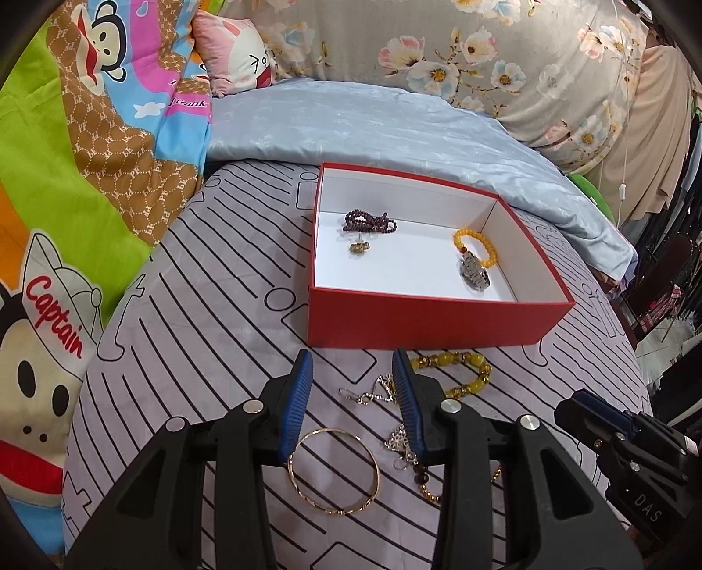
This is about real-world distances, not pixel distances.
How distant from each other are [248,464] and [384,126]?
62.6 centimetres

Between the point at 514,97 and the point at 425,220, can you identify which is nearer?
the point at 425,220

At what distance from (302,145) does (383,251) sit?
0.230 m

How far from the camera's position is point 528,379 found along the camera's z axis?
0.200m

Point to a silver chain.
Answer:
(377,395)

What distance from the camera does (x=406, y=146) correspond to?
1.471ft

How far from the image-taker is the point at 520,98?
2.706 ft

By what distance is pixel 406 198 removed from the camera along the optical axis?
0.304 m

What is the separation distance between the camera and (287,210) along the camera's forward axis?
30.4 centimetres

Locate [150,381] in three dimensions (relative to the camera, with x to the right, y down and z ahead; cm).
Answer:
(-14.5, 7.0, 14.6)

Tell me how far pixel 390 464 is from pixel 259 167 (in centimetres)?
41.2

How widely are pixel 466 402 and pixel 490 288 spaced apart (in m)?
0.140

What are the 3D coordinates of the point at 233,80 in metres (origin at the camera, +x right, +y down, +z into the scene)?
(-0.376, -0.652, 0.613)

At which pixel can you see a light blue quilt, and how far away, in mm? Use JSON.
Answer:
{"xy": [373, 127], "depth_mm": 508}

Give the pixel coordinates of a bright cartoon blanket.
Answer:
(88, 175)

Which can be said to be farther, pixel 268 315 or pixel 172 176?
pixel 172 176

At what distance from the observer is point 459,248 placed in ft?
1.007

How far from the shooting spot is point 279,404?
0.082 m

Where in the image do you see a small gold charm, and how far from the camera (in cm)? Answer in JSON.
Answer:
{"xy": [359, 247], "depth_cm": 26.8}

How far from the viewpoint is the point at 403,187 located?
29.4 cm

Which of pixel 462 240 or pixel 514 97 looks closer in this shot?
pixel 462 240

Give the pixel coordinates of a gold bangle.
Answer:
(334, 472)

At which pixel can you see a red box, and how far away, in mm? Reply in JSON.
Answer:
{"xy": [439, 325], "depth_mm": 179}
